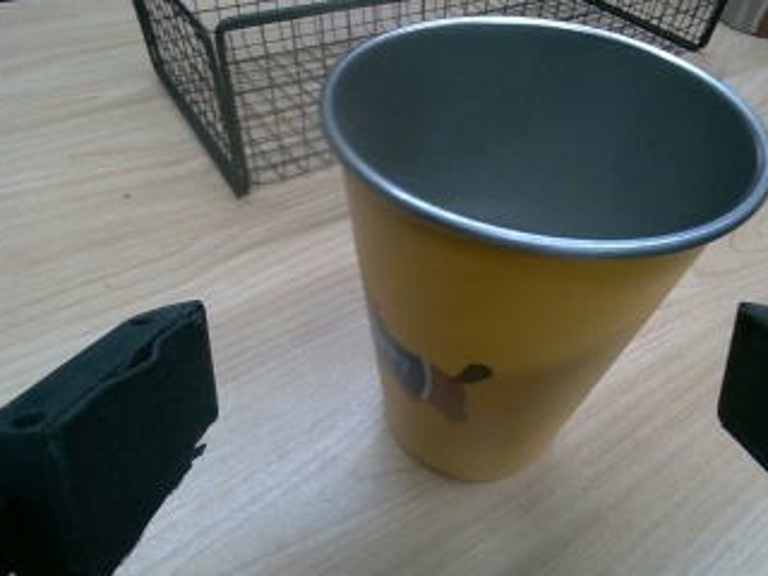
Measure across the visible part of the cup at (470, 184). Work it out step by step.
Physical size ≈ 7.9 cm
Opposite edges: (336, 66), (635, 329)
Size in pixels = sqrt((635 - 336)^2 + (329 - 66)^2) = 398 px
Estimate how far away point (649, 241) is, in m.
0.07
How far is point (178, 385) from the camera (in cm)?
7.5
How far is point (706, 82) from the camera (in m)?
0.11
